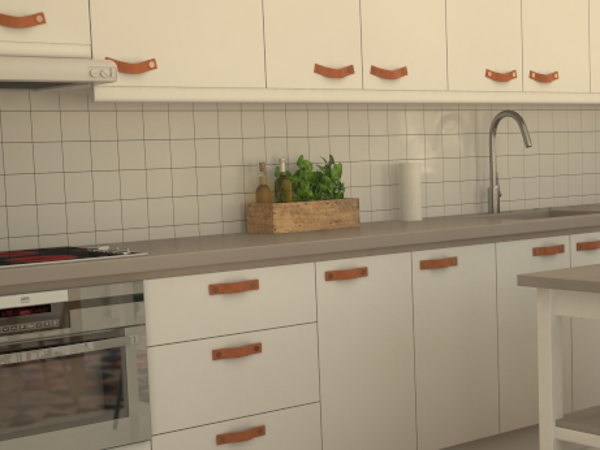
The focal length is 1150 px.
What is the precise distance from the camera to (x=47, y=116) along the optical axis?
366 cm

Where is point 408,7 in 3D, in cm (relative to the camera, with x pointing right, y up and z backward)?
(38, 77, -409)

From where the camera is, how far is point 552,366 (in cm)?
297

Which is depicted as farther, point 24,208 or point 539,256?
point 539,256

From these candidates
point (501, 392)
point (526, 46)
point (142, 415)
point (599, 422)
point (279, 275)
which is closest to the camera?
point (599, 422)

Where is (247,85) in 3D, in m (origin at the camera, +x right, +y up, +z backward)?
(-0.16, 0.44, -3.70)

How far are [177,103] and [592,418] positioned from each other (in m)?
1.77

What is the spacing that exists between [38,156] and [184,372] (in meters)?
0.86

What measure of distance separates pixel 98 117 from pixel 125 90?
34 cm

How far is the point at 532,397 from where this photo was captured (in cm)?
421

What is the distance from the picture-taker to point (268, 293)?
3.49m

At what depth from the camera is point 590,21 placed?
15.3 ft

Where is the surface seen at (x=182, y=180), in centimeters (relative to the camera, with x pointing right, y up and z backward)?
(-39, 15, -395)

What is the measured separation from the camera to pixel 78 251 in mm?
3410

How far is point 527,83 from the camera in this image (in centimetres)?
446

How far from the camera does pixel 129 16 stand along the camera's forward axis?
3451mm

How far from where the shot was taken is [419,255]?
3.85 meters

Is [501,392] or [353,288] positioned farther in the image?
[501,392]

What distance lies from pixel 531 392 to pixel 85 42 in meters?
2.03

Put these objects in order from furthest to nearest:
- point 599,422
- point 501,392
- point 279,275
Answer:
point 501,392 → point 279,275 → point 599,422

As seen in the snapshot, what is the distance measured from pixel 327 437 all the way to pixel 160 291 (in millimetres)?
771

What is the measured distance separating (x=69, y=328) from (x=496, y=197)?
7.16 feet

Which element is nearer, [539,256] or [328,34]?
[328,34]
